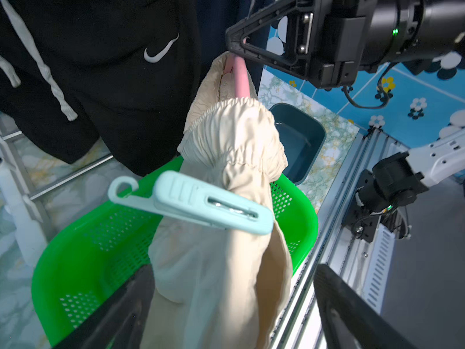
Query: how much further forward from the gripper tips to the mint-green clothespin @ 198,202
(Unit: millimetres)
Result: roughly 8 millimeters
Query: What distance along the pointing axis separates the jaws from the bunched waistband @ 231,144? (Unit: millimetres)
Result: roughly 41 millimeters
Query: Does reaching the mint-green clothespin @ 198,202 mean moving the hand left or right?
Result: left
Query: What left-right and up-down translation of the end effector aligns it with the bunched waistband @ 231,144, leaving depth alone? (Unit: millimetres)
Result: 1 millimeter right / 47 millimeters up
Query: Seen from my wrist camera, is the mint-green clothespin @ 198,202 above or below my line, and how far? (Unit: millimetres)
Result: 35 millimeters up
